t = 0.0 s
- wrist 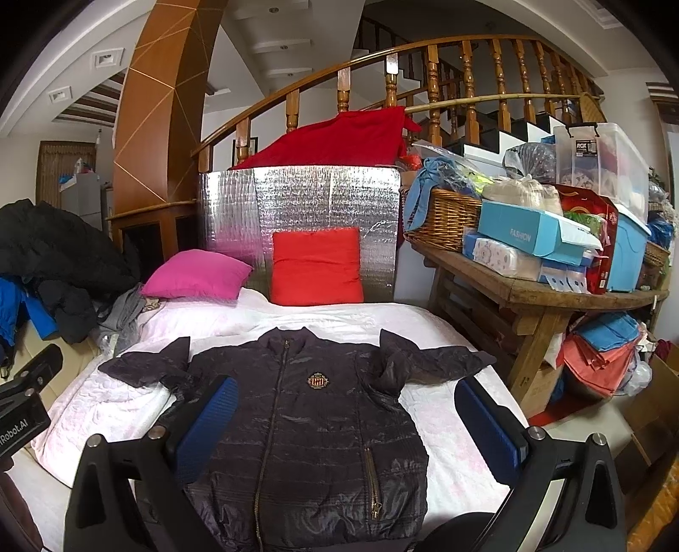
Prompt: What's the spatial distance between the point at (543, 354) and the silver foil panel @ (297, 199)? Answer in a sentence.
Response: The distance from the point at (543, 354) to the silver foil panel @ (297, 199) is 46.3 inches.

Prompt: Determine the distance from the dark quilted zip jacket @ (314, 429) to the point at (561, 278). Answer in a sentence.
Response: The 3D distance between the dark quilted zip jacket @ (314, 429) and the point at (561, 278) comes to 28.6 inches.

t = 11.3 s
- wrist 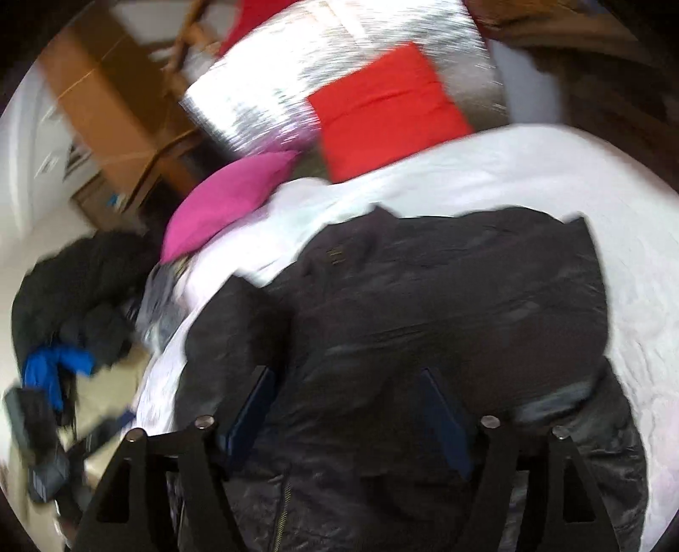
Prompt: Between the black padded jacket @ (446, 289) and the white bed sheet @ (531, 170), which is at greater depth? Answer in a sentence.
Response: Of the black padded jacket @ (446, 289) and the white bed sheet @ (531, 170), the camera is farther from the white bed sheet.

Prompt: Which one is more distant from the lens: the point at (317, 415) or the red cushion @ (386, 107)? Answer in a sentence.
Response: Of the pair the point at (317, 415) and the red cushion @ (386, 107), the one farther out is the red cushion @ (386, 107).

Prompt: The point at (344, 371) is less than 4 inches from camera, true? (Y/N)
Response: N.

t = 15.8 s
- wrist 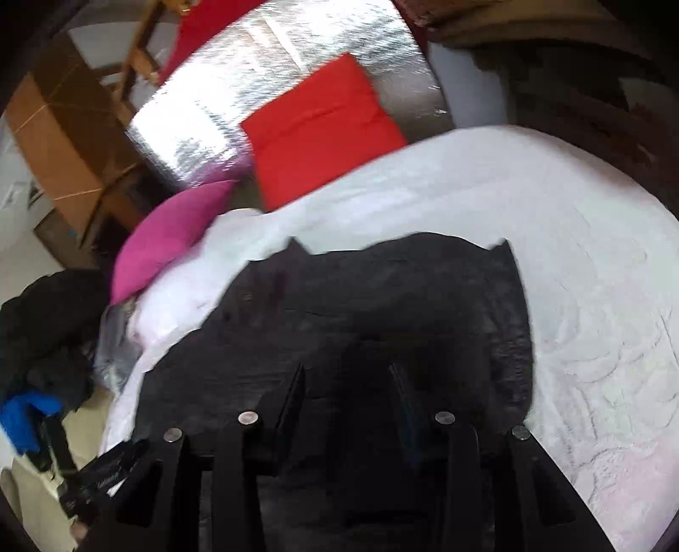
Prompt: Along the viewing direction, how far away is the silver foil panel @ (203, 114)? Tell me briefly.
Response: The silver foil panel @ (203, 114) sits 23.1 inches from the camera.

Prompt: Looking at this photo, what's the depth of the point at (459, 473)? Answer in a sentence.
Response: The z-distance from the camera to the point at (459, 473) is 2.0 inches.

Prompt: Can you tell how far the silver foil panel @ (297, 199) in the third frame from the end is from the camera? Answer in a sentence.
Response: Along the camera's viewing axis, the silver foil panel @ (297, 199) in the third frame from the end is 45.0 inches out.

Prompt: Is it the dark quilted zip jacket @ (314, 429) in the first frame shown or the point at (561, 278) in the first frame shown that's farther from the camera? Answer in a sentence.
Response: Between the dark quilted zip jacket @ (314, 429) in the first frame shown and the point at (561, 278) in the first frame shown, the object deeper in the scene is the point at (561, 278) in the first frame shown.

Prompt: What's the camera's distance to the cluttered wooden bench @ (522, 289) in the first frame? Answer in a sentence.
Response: The cluttered wooden bench @ (522, 289) in the first frame has a depth from the camera of 19.7 inches.

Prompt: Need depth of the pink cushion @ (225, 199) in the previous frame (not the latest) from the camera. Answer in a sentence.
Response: The pink cushion @ (225, 199) in the previous frame (not the latest) lies at roughly 18.9 inches from the camera.

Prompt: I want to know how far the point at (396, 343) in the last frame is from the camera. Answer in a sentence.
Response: The point at (396, 343) in the last frame has a depth from the camera of 6.3 inches.

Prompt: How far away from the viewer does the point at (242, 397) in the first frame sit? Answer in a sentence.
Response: The scene depth at the point at (242, 397) in the first frame is 19.7 inches.

